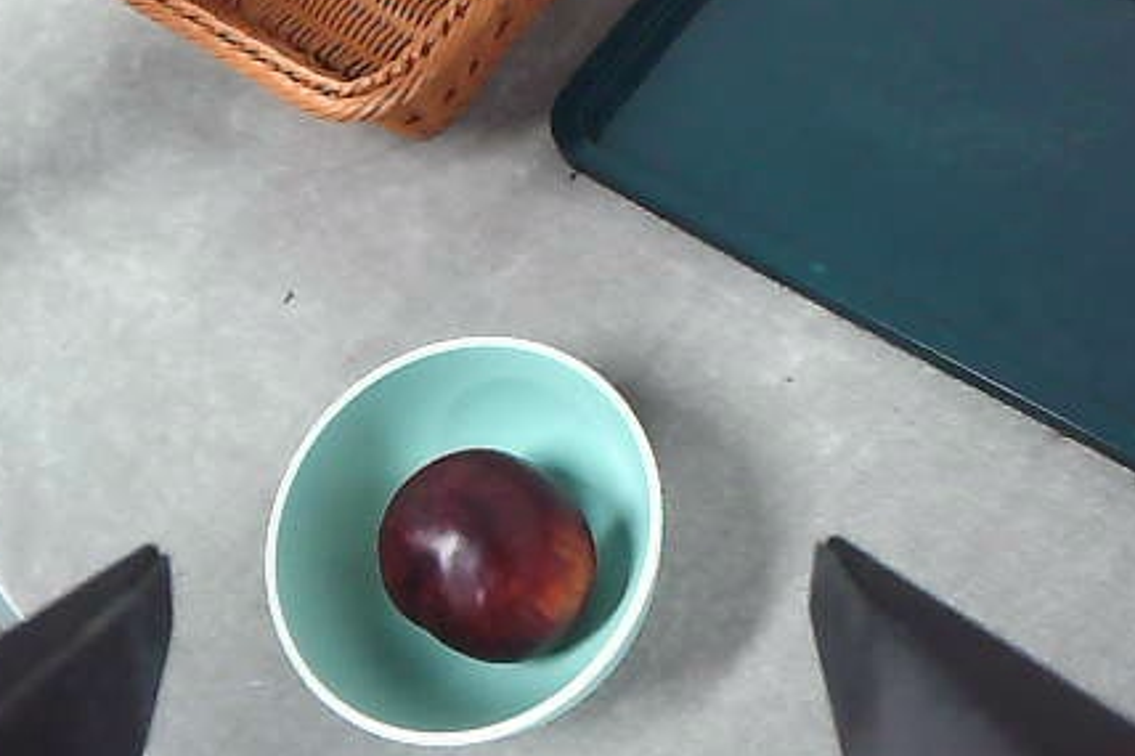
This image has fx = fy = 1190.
1. how wide would u say the plum is
6.2 cm.
2. The dark tray or the plum: which one is nearer the camera?
The plum.
